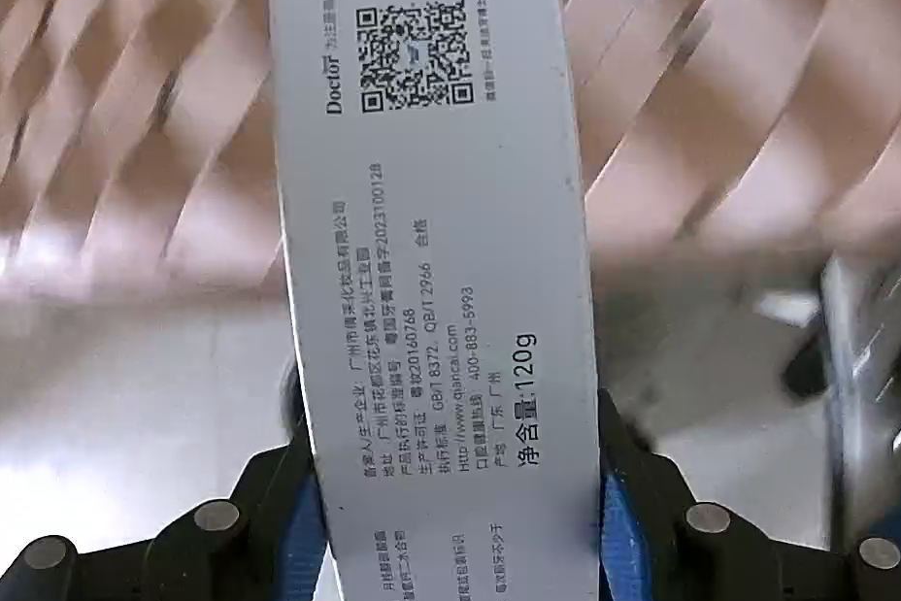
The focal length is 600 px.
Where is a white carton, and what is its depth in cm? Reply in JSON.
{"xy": [424, 95], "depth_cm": 8.6}
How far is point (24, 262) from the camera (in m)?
0.244
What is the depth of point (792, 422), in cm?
86.9
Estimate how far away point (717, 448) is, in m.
0.886
